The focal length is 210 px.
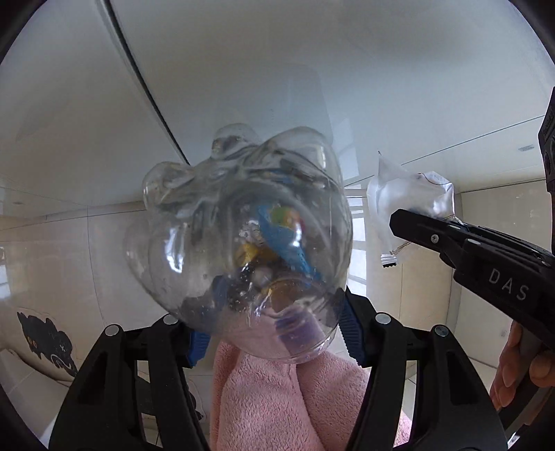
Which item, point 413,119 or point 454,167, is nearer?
point 413,119

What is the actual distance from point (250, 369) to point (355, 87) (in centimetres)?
49.3

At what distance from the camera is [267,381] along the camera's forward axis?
0.342 m

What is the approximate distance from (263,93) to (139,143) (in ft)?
0.465

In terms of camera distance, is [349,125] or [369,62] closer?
[369,62]

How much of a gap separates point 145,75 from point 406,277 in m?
0.974

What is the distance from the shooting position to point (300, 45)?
3.38 inches

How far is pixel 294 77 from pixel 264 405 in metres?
0.422

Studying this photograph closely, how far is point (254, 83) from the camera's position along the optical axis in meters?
0.121

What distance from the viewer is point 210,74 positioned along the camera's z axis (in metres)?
0.104

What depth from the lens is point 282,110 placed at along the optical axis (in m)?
0.163

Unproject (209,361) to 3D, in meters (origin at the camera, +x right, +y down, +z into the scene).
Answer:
(-0.233, 0.466, 0.588)

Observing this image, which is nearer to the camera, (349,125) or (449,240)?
(449,240)

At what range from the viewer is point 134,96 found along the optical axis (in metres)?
0.104

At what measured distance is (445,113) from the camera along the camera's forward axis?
0.141 meters

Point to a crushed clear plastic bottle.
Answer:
(243, 243)

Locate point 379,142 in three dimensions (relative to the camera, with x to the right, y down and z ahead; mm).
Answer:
(130, -105, 239)

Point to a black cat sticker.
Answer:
(45, 340)

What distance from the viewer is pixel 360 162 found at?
0.331 meters
